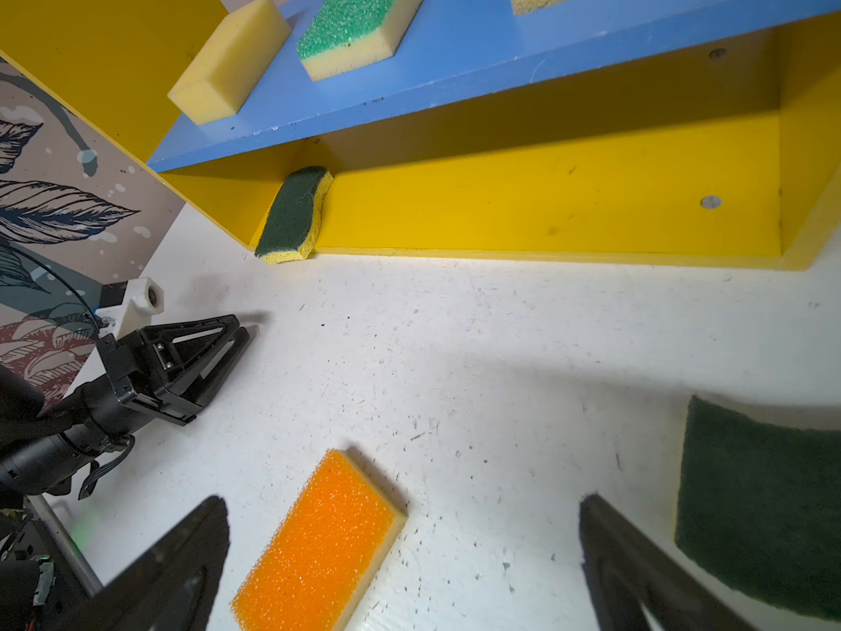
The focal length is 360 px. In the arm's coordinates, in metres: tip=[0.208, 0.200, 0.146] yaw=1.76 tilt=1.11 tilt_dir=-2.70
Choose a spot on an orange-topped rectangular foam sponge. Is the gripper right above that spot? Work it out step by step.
Orange-topped rectangular foam sponge: at (316, 568)
Going straight down, the gripper lands at: (512, 535)
Offset right in the picture: about -0.120 m
Offset up in the picture: about -0.014 m
Picture right, in the arm's axes = (cos(yaw), sin(yaw)) = (cos(1.76), sin(1.76)) = (-0.188, 0.982)
Picture up, in the arm's axes = (-sin(yaw), cos(yaw)) = (-0.982, -0.188)
Move = offset right * picture right + offset up * picture up = -0.120 * (-0.188, 0.982) + (-0.014) * (-0.982, -0.188) = (0.036, -0.115) m
Goal = tip + move = (0.208, 0.200) + (0.036, -0.115) = (0.244, 0.085) m
Length of the move = sqrt(0.036^2 + (-0.115)^2) = 0.121 m
Lined up (within 0.02 m)? 0.121 >= 0.02, so no
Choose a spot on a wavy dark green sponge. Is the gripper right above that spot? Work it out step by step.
Wavy dark green sponge: at (287, 240)
Going straight down, the gripper lands at: (512, 535)
Offset right in the picture: about -0.186 m
Offset up in the picture: about 0.260 m
Picture right, in the arm's axes = (cos(yaw), sin(yaw)) = (cos(1.76), sin(1.76)) = (-0.188, 0.982)
Picture up, in the arm's axes = (-sin(yaw), cos(yaw)) = (-0.982, -0.188)
Move = offset right * picture right + offset up * picture up = -0.186 * (-0.188, 0.982) + 0.260 * (-0.982, -0.188) = (-0.220, -0.232) m
Goal = tip + move = (0.208, 0.200) + (-0.220, -0.232) = (-0.012, -0.032) m
Length of the move = sqrt((-0.220)^2 + (-0.232)^2) = 0.320 m
Lined up (within 0.02 m)? 0.320 >= 0.02, so no
